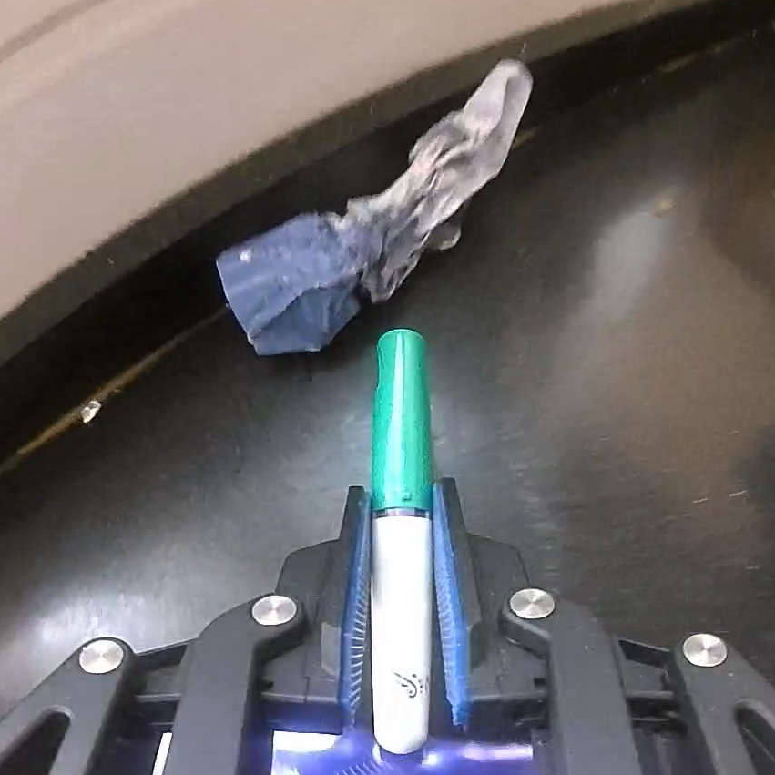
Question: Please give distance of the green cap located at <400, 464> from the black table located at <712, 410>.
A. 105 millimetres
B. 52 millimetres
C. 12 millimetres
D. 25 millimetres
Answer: A

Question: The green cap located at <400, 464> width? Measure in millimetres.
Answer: 14 millimetres

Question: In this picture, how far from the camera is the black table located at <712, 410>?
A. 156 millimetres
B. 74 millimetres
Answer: A

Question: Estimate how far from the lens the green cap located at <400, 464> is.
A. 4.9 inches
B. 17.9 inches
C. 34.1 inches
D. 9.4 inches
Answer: A

